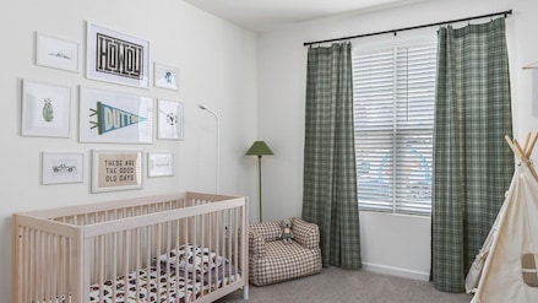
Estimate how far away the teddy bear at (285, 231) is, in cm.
368.9
